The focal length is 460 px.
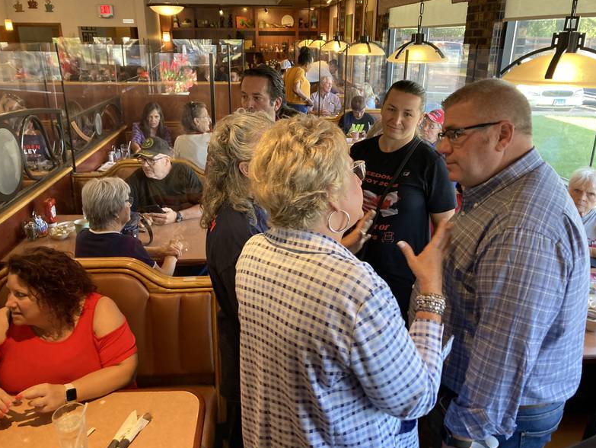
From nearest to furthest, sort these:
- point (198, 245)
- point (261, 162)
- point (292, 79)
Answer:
point (261, 162)
point (198, 245)
point (292, 79)

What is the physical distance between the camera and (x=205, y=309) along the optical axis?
1.86m

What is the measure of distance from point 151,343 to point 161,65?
438 centimetres

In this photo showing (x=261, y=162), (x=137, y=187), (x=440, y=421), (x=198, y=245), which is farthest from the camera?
(x=137, y=187)

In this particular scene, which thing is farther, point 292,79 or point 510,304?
point 292,79

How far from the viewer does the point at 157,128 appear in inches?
201

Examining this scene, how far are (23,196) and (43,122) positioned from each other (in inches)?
44.7

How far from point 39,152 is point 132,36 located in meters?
9.91

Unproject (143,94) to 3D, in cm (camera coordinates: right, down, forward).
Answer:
(-182, -153, 544)

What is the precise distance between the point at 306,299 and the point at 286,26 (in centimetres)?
1483

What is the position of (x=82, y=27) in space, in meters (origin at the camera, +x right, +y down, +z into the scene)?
(-5.40, -4.92, 11.55)

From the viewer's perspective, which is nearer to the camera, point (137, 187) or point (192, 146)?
point (137, 187)

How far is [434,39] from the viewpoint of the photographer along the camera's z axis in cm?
597

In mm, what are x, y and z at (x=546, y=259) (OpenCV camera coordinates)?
(538, 77, 1003)

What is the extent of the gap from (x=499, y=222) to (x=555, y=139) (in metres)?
3.30

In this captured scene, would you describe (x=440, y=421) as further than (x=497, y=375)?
Yes

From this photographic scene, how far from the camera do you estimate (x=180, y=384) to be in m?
1.98

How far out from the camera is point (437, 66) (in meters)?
5.74

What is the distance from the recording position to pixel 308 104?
614cm

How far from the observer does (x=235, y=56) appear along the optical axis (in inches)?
244

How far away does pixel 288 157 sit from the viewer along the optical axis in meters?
0.94

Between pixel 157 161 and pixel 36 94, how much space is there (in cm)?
223

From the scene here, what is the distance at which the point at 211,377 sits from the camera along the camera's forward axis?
1975 millimetres
